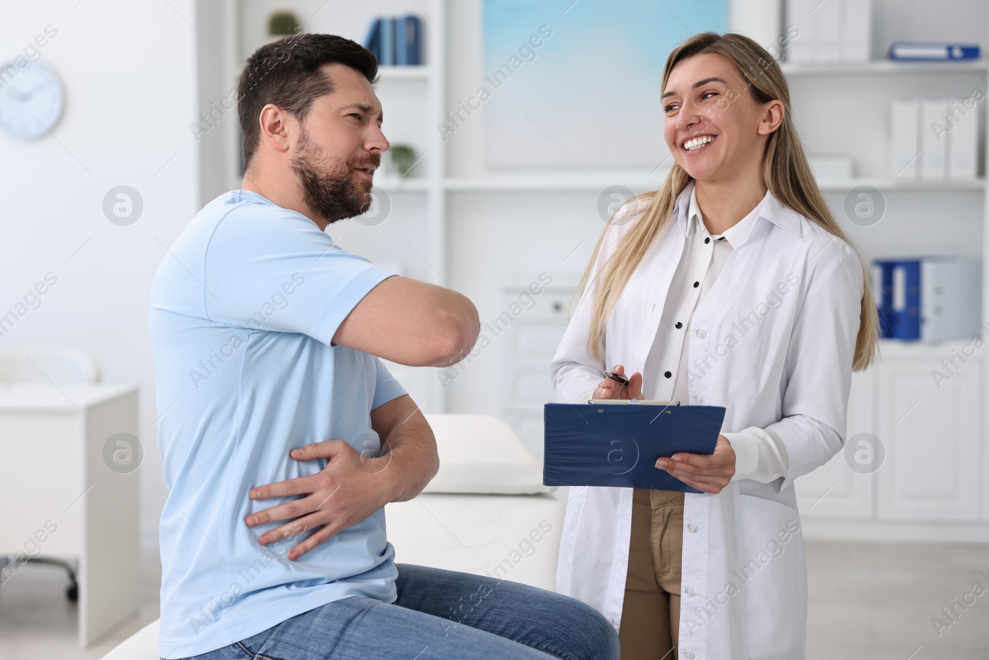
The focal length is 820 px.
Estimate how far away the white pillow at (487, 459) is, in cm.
230.7
